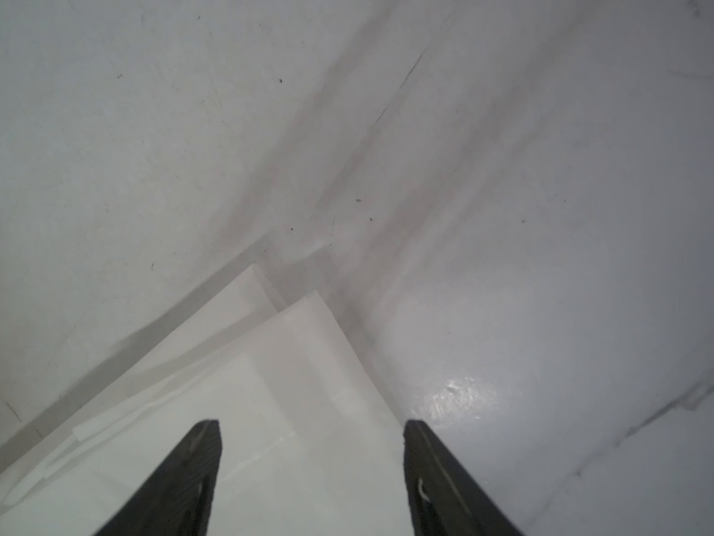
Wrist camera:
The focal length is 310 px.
Input: The raincoat at pixel (263, 439) sideways from the fingers: how far?
Output: Close to 3 cm to the left.
Input: vertical offset, wrist-cam image, gripper line to the raincoat at pixel (263, 439)
Output: Moving 6 cm down aligns it.
Input: Along the gripper's pointing direction, would the raincoat at pixel (263, 439) lie beyond a 8.7 cm advance? Answer yes or no.
Output: no
